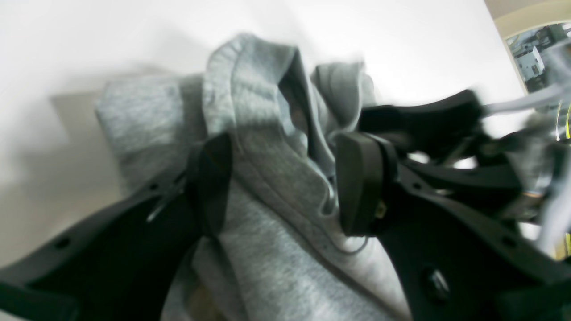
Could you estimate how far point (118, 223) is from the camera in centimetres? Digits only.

5.8

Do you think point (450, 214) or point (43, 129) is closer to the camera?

point (450, 214)

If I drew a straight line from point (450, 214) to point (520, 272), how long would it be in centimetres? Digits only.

1.8

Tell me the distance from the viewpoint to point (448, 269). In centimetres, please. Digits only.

6.3

